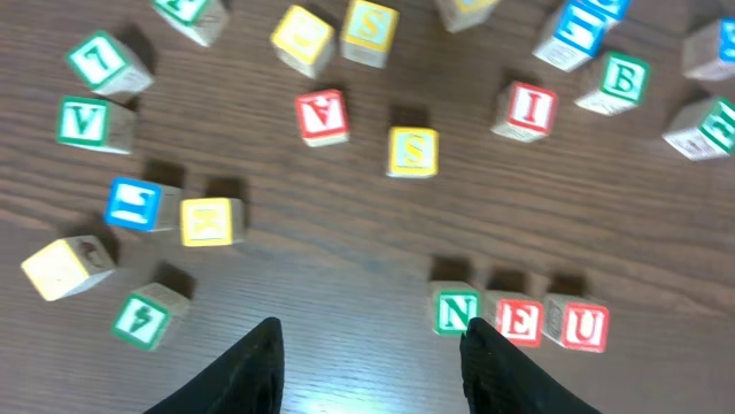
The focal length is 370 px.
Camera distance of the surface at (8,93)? 26.3 centimeters
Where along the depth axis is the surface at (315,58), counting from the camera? 24.6 centimeters
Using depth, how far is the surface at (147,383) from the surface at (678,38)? 47.7 centimeters
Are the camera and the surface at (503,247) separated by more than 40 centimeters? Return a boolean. false
